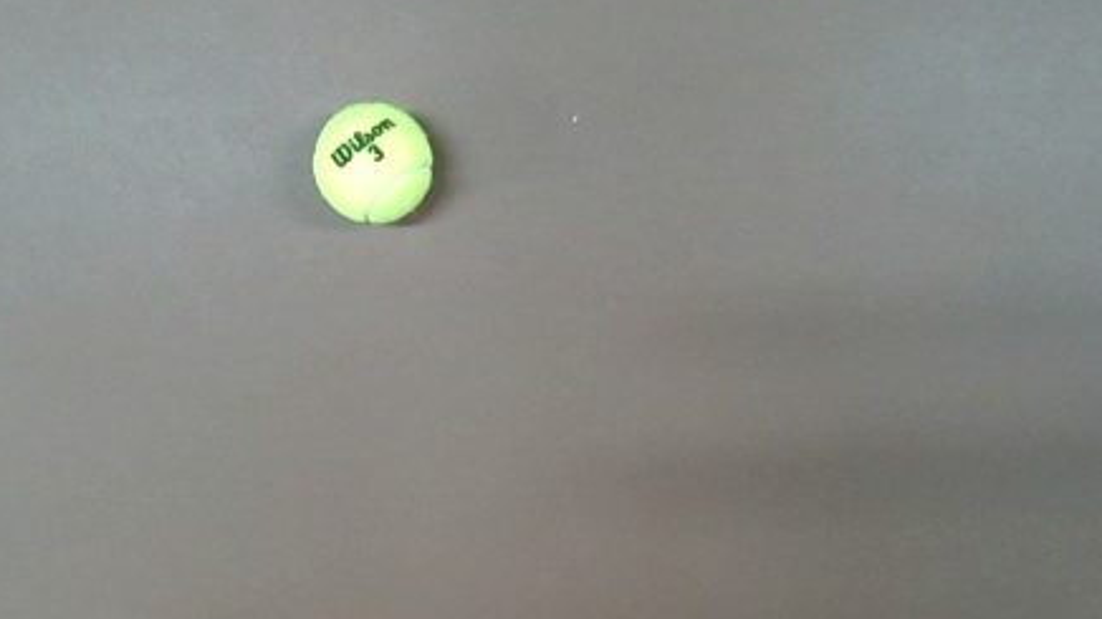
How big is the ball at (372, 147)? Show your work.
True size ≈ 6.6 cm
Edge pixels: (372, 104), (372, 223)
Size in pixels = 223 − 104 = 119 px
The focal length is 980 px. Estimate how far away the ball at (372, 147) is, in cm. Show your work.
Depth = focal length × true size ÷ size in pixels = 980 × 6.6 ÷ 119 = 54.4 cm
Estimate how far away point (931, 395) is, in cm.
62.6
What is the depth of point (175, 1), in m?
0.587
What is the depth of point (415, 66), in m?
0.591
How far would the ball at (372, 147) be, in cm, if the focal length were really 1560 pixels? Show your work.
Depth = focal length × true size ÷ size in pixels = 1560 × 6.6 ÷ 119 = 86.5 cm
